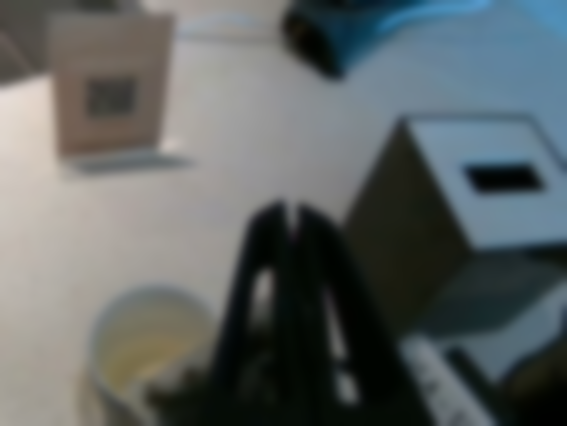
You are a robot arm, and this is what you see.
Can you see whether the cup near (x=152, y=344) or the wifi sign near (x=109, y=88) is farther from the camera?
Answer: the wifi sign
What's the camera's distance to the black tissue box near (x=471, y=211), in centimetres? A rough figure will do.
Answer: about 42 cm
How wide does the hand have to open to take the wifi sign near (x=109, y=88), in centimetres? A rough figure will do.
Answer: about 10 cm
